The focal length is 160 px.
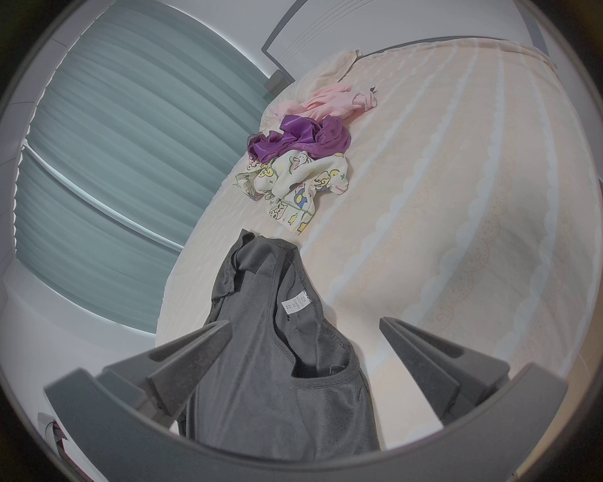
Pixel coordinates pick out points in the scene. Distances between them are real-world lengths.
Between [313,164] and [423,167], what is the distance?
0.485ft

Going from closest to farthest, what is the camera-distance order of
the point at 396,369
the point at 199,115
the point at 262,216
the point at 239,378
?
1. the point at 396,369
2. the point at 239,378
3. the point at 262,216
4. the point at 199,115

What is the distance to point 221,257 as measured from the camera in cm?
42.7

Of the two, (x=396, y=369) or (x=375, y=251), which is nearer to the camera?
(x=396, y=369)

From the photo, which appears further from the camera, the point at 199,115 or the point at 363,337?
the point at 199,115

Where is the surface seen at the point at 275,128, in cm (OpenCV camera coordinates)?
(-12.6, -55.4, 70.1)

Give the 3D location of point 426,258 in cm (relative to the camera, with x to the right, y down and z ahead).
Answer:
(11.2, 1.5, 12.2)

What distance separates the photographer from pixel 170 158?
1.043m

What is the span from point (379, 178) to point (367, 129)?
141 mm

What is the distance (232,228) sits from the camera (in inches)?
18.37

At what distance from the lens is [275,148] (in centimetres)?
30.0

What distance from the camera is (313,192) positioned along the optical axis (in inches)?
9.46

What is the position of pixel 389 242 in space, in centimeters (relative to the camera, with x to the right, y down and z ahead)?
(9.0, 0.2, 15.2)

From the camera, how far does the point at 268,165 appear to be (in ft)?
0.956

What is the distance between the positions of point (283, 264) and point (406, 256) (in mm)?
150

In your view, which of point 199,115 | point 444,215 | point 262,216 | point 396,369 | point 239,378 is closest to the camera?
point 396,369

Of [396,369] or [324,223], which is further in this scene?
[324,223]

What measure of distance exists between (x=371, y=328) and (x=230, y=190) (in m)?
0.816

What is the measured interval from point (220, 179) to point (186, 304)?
1.195 m

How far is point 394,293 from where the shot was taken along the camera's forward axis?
12.9cm

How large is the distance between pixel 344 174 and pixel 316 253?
0.117m

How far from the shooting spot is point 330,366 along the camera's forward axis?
126mm

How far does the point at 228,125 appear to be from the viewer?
1.158 metres
